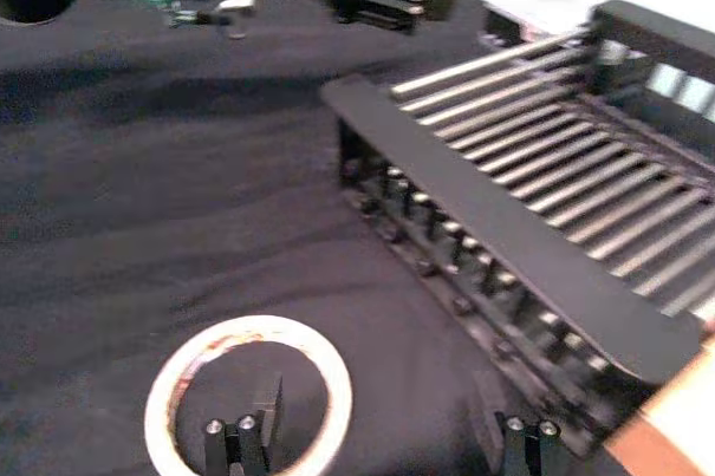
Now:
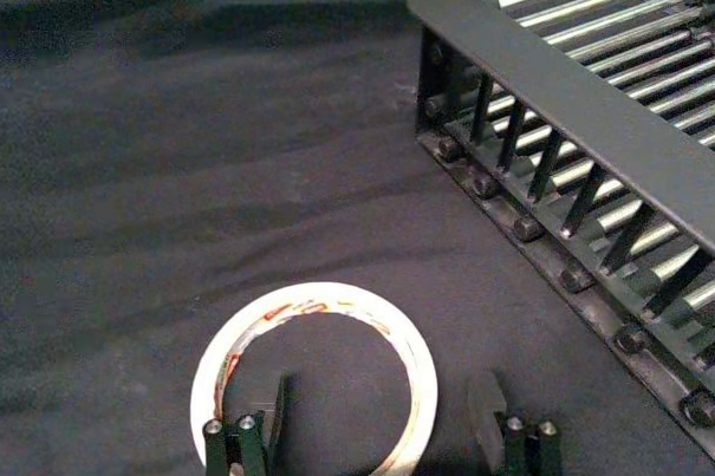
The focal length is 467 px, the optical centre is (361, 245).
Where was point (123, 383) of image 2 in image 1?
[86, 408]
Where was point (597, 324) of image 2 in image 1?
[478, 339]
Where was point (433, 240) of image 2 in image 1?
[352, 278]
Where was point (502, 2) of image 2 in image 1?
[400, 89]
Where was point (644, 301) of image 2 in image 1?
[512, 321]
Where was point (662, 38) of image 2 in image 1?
[538, 110]
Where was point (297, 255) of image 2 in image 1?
[238, 294]
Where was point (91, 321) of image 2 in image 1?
[56, 358]
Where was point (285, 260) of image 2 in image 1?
[228, 299]
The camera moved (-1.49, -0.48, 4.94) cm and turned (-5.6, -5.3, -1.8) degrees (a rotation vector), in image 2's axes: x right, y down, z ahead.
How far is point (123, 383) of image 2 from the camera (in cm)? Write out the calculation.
In image 1: (86, 408)
Lens distortion: small
Without the rotation = (86, 408) rotated by (5.6, 5.3, 1.8) degrees = (144, 345)
Shift in y = 345 − 383 = -38 px
Pixels from centre = 345 − 245 = 100 px
Depth = (focal length × move down − pixels from centre × move ahead) ÷ shift = (467 × (-0.48) − 100 × 4.94) ÷ (-38) = (-224.16 − 494) ÷ (-38) = -718.16 ÷ (-38) = 18.9 cm
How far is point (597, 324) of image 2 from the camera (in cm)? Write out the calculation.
In image 1: (478, 339)
Lens distortion: small
Without the rotation = (478, 339) rotated by (5.6, 5.3, 1.8) degrees = (521, 299)
Shift in x = 521 − 597 = -76 px
Pixels from centre = 521 − 361 = 160 px
Depth = (focal length × move right − pixels from centre × move ahead) ÷ shift = (467 × (-1.49) − 160 × 4.94) ÷ (-76) = (-695.83 − 790.4) ÷ (-76) = -1486.23 ÷ (-76) = 19.6 cm
